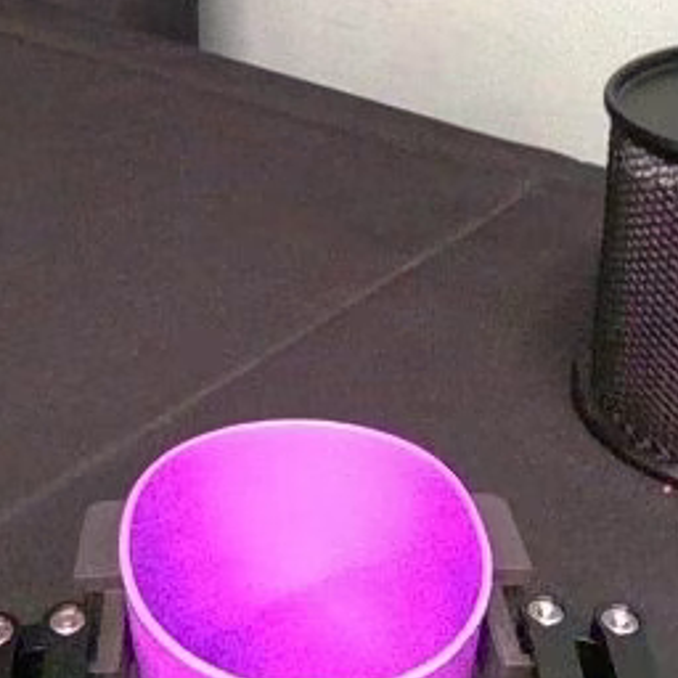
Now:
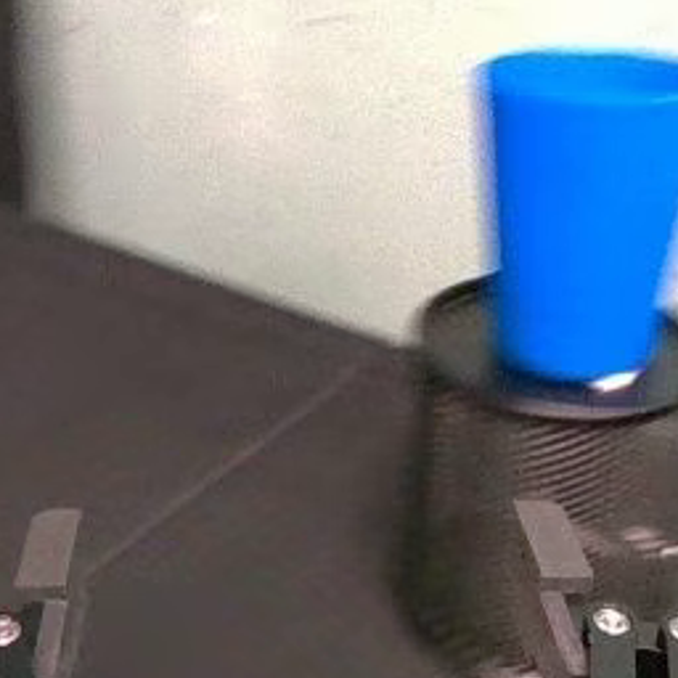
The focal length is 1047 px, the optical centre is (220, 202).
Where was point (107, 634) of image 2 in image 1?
hidden
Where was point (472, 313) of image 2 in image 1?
[673, 83]
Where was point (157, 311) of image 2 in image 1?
[320, 132]
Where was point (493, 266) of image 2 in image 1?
out of view
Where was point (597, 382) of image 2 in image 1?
out of view
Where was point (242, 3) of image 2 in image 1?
out of view
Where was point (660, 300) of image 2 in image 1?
out of view
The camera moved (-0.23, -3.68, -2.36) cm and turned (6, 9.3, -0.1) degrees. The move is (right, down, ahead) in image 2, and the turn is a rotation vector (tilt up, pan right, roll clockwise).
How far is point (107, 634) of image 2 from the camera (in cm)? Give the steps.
Match in image 1: hidden, so can't triangulate
Depth by eye: about 33.0 cm
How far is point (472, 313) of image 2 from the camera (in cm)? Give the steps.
Match in image 1: (673, 83)
Lens distortion: small
Corrected for the turn = (673, 83) rotated by (-6, -9.3, 0.1) degrees = (481, 197)
Parallax in y = 197 - 313 = -116 px
Pixels from centre = 197 - 202 = -5 px
Depth = (focal length * move down - pixels from centre * move ahead) / parallax = (1047 * (-3.68) - (-5) * (-2.36)) / (-116) = (-3852.96 - 11.8) / (-116) = -3864.76 / (-116) = 33.3 cm
